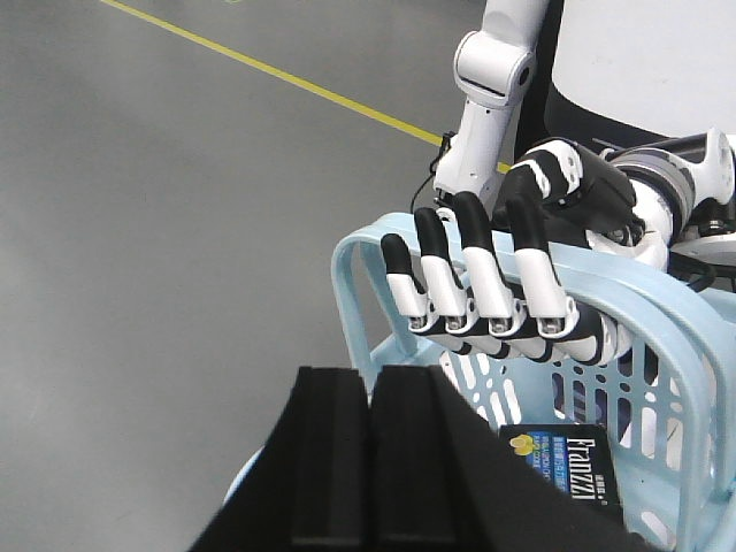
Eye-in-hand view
Prompt: which is deeper the black-and-blue Franzzi box at pixel (569,459) or the spot at (234,416)
Format: JSON
Response: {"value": "spot at (234,416)"}

Prompt: How far is the spot at (322,31) from me, looking through this camera (metres)? Format: JSON
Response: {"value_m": 3.16}

Prompt: Work out how far the spot at (257,148) is from the camera's viewpoint. In metres, please. Format: JSON
Response: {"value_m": 2.21}

Prompt: Which is nearer to the camera, would you say: the spot at (515,291) or the spot at (165,524)? Format: JSON
Response: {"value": "spot at (515,291)"}

